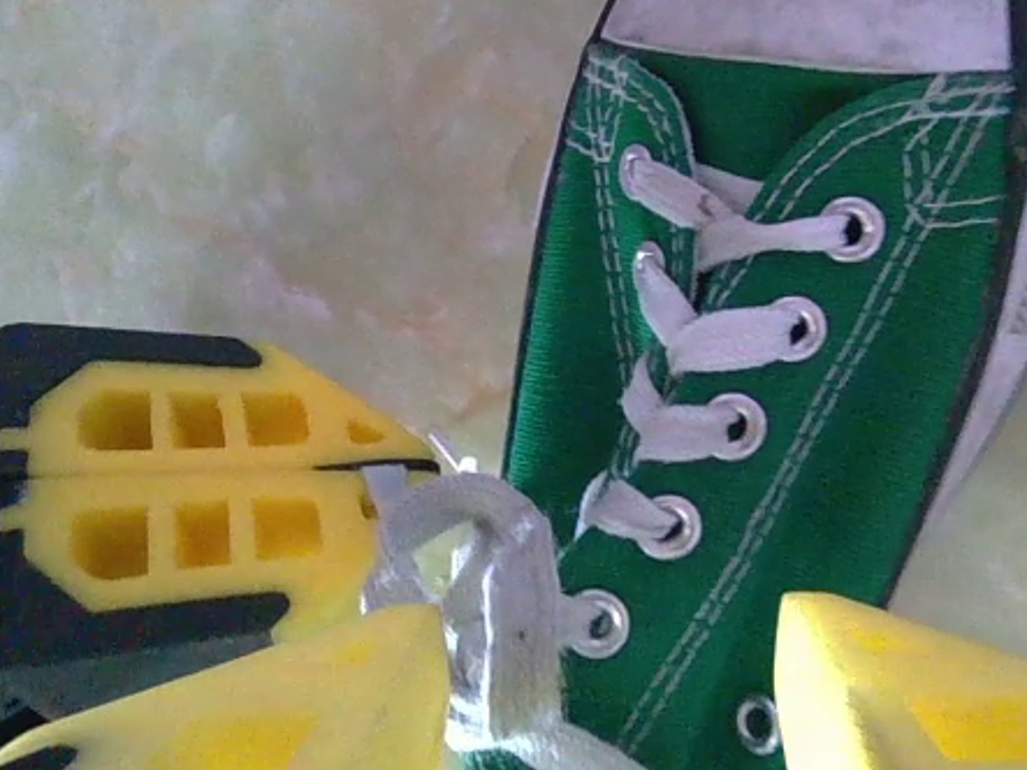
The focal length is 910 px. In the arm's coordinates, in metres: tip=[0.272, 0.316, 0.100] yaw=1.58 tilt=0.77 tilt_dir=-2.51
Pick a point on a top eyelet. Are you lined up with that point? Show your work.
Top eyelet: pixel (863, 230)
Going straight down, the gripper lands at: (767, 580)
Gap right in the picture: about 0.018 m
Gap up in the picture: about 0.049 m
Picture right, in the arm's axes = (cos(yaw), sin(yaw)) = (cos(1.58), sin(1.58)) = (-0.009, 1.000)
Picture up, in the arm's axes = (-sin(yaw), cos(yaw)) = (-1.000, -0.009)
Move = gap right * picture right + gap up * picture up = 0.018 * (-0.009, 1.000) + 0.049 * (-1.000, -0.009) = (-0.049, 0.018) m
New position = tip + move = (0.272, 0.316) + (-0.049, 0.018) = (0.223, 0.334) m
Length of the move = sqrt((-0.049)^2 + 0.018^2) = 0.052 m
Lined up (within 0.02 m)? 0.052 >= 0.02, so no
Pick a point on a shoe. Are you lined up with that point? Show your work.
Shoe: pixel (817, 193)
Going straight down, the gripper lands at: (767, 580)
Gap right in the picture: about 0.013 m
Gap up in the picture: about 0.055 m
Picture right, in the arm's axes = (cos(yaw), sin(yaw)) = (cos(1.58), sin(1.58)) = (-0.009, 1.000)
Picture up, in the arm's axes = (-sin(yaw), cos(yaw)) = (-1.000, -0.009)
Move = gap right * picture right + gap up * picture up = 0.013 * (-0.009, 1.000) + 0.055 * (-1.000, -0.009) = (-0.055, 0.013) m
New position = tip + move = (0.272, 0.316) + (-0.055, 0.013) = (0.217, 0.329) m
Length of the move = sqrt((-0.055)^2 + 0.013^2) = 0.057 m
Lined up (within 0.02 m)? 0.057 >= 0.02, so no
